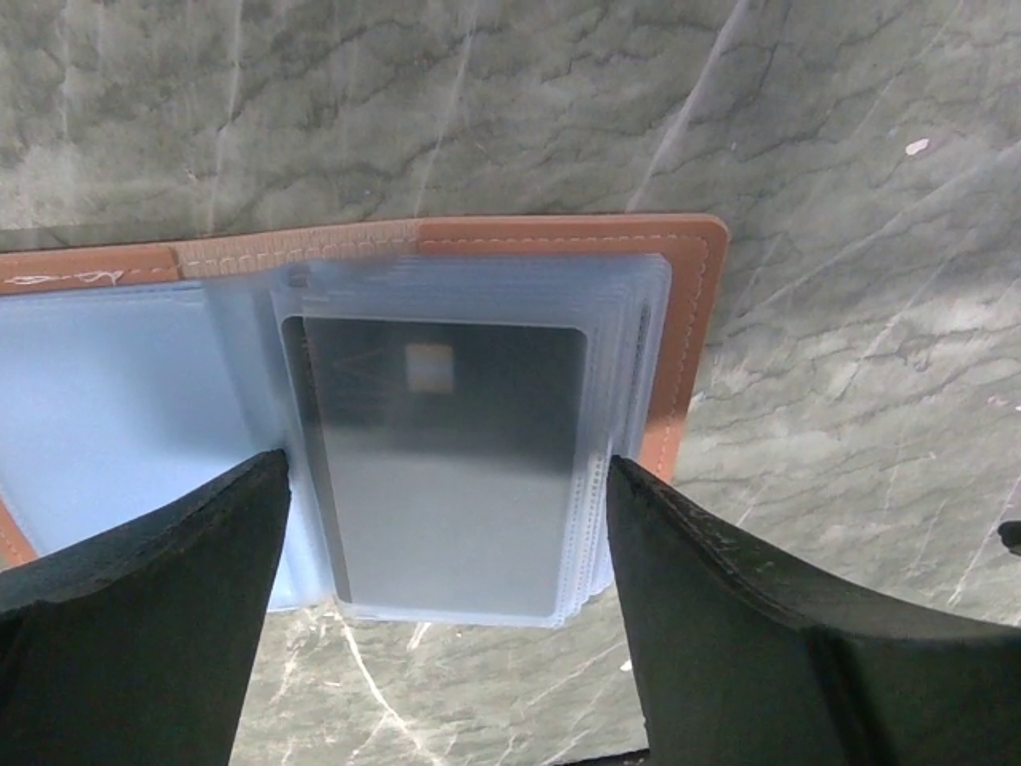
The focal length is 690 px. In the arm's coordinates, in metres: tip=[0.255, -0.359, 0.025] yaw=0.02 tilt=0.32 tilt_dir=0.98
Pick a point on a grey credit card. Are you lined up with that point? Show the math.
Grey credit card: at (439, 402)
Spot straight below the gripper: (445, 468)
Gap right in the image: about -0.002 m
Gap up in the image: about 0.023 m
Image right, in the arm's axes = (cos(yaw), sin(yaw)) = (cos(0.02), sin(0.02)) = (1.000, 0.020)
Image up, in the arm's axes = (-sin(yaw), cos(yaw)) = (-0.020, 1.000)
Move = gap right * image right + gap up * image up = -0.002 * (1.000, 0.020) + 0.023 * (-0.020, 1.000) = (-0.002, 0.023) m
New position = tip + move = (0.255, -0.359) + (-0.002, 0.023) = (0.253, -0.336) m
Length of the move = sqrt((-0.002)^2 + 0.023^2) = 0.023 m
Lined up (within 0.02 m)? 0.023 >= 0.02, so no
